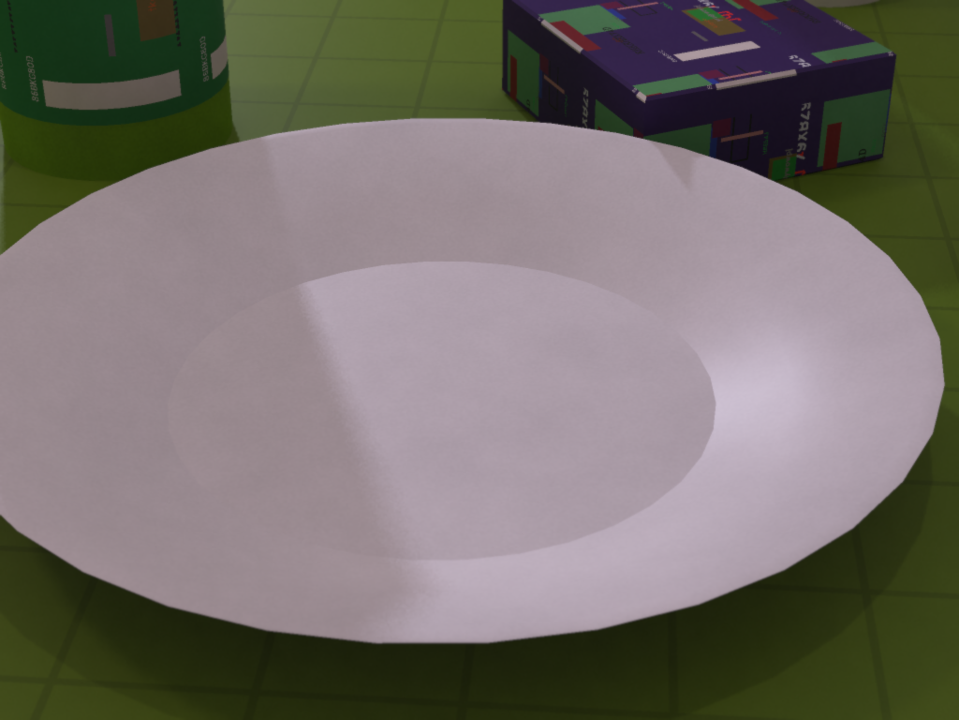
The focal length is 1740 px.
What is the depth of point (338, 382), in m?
0.35
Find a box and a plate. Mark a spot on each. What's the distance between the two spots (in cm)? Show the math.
Box: pixel (705, 78), depth ≈ 41.8 cm
Plate: pixel (451, 381), depth ≈ 35.0 cm
Difference in the image plane ≈ 9.3 cm
Depth difference = 41.8 - 35.0 = 6.8 cm
Straight-line distance = √(difference in the image plane² + depth difference²) = √(9.3² + 6.8²) = 11.5 cm
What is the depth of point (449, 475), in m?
0.32
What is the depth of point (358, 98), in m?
0.48
